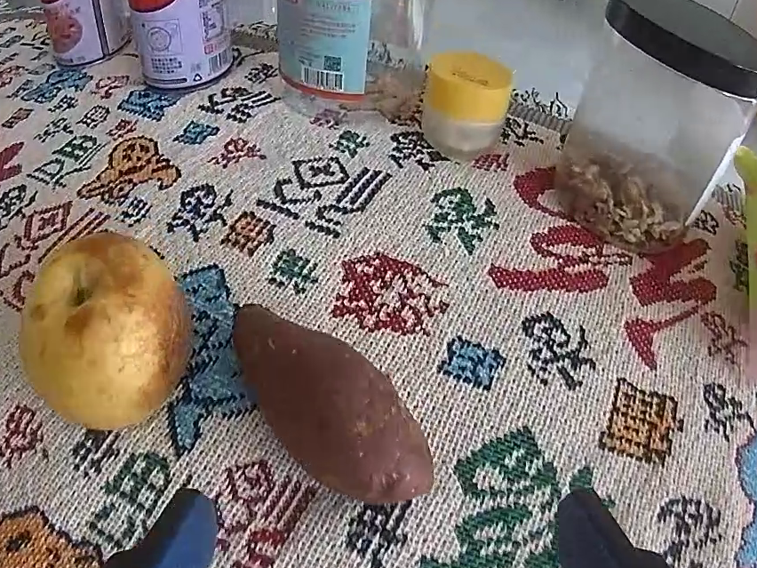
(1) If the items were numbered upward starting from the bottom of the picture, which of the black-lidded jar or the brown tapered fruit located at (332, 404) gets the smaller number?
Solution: the brown tapered fruit
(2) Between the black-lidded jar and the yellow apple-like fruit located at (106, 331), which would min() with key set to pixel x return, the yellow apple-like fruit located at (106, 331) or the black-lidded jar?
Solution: the yellow apple-like fruit
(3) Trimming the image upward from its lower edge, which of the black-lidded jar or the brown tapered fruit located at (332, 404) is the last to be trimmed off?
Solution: the black-lidded jar
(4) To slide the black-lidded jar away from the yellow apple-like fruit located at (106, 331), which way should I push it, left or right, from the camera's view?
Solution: right
